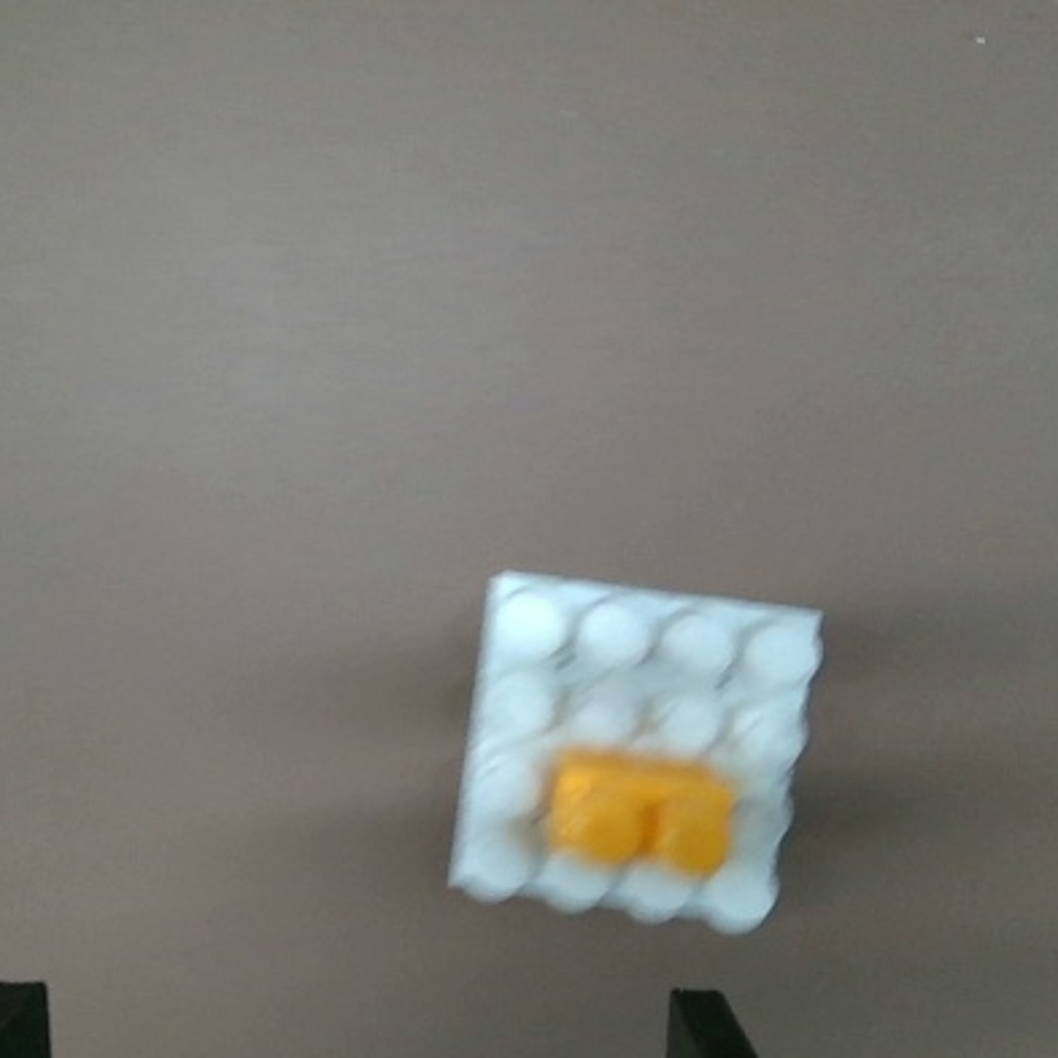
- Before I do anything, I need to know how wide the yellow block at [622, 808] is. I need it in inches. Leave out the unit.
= 1.5
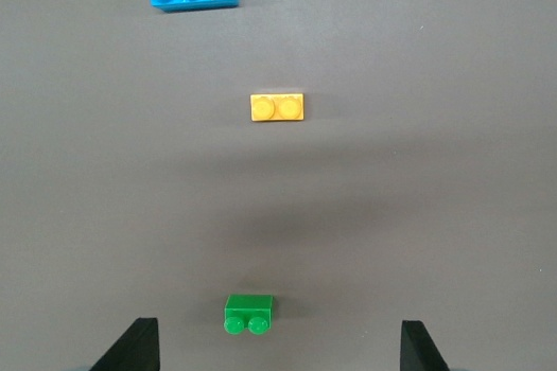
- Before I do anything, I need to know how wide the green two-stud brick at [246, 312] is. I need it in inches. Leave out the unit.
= 2.4
